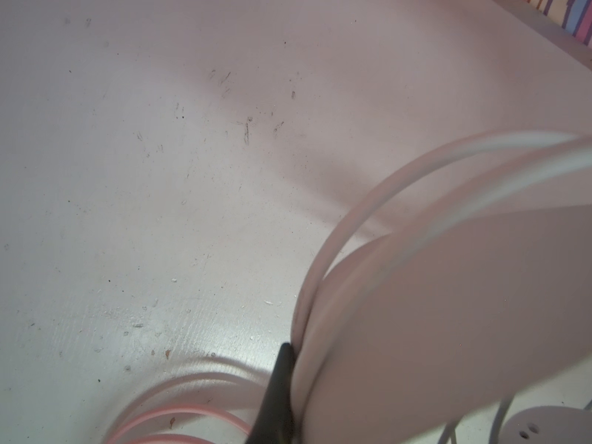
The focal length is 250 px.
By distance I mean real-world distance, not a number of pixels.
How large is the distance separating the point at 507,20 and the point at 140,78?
0.357 m

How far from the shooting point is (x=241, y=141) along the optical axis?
0.218m

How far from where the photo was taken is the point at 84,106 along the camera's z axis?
7.71 inches

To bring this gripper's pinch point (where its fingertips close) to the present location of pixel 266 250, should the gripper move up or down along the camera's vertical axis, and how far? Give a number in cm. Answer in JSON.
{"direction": "up", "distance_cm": 2.5}

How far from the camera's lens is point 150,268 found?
0.217m

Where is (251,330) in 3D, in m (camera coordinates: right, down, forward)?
(-0.043, 0.097, 0.238)

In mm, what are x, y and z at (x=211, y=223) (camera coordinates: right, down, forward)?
(-75, 1, 221)

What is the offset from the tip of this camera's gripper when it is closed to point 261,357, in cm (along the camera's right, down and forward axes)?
(-3.3, 7.3, 14.8)

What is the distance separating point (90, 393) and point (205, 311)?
0.381 ft

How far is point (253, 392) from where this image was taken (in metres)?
0.245

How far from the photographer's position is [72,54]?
0.626ft

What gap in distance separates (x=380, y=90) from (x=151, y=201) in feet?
0.748

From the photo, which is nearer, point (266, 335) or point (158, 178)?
point (158, 178)

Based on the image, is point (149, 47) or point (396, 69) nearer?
point (149, 47)

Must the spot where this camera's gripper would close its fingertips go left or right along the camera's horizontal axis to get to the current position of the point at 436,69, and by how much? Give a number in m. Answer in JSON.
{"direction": "right", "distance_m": 0.139}

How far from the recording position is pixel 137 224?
0.212 meters

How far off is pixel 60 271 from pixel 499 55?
1.484ft

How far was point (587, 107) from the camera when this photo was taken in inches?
10.90

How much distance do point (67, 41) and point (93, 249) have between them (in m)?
0.152

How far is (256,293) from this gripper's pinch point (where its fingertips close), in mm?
146

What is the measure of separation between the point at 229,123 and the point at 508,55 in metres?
0.293

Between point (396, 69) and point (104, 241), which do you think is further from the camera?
point (396, 69)

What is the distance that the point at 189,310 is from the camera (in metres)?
0.226

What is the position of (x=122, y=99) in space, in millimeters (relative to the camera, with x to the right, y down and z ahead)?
(-140, -92, 200)

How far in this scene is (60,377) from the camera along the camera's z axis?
0.215m
